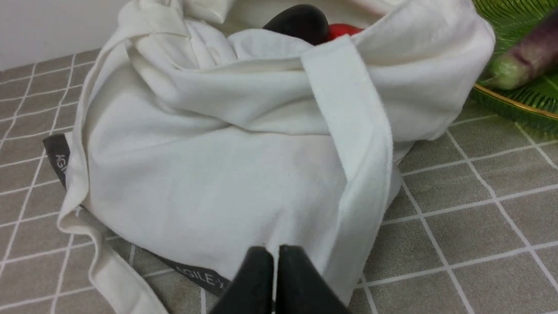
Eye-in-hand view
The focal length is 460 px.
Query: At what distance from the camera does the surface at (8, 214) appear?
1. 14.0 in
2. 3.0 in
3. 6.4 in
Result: 1.
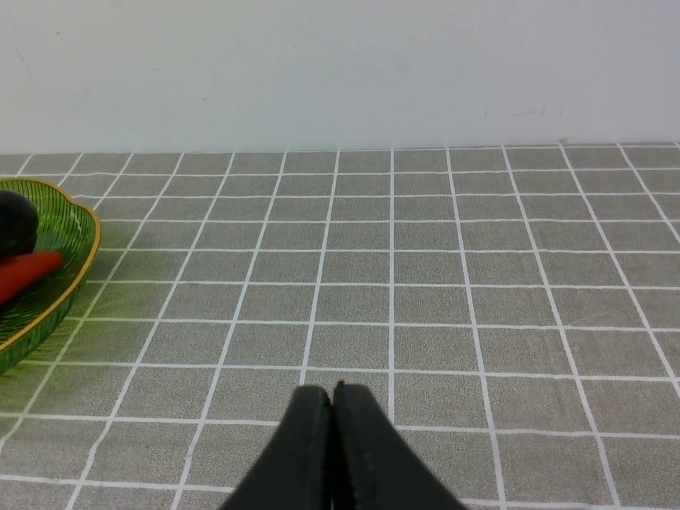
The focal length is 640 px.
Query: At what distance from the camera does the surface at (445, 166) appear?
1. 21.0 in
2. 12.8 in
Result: 1.
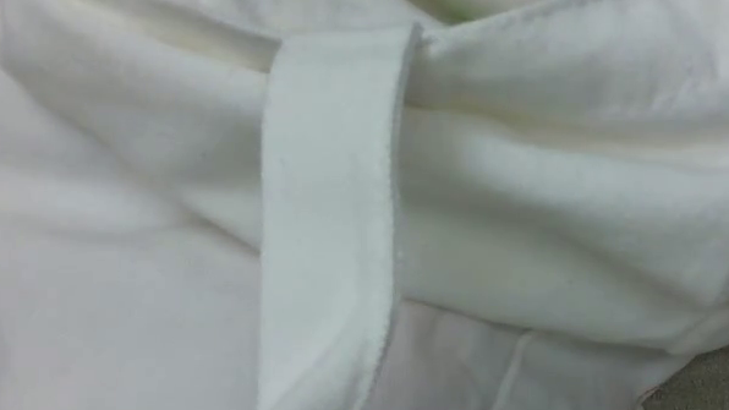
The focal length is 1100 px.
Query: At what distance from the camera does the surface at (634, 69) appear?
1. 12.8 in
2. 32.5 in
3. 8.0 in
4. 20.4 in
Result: 3.
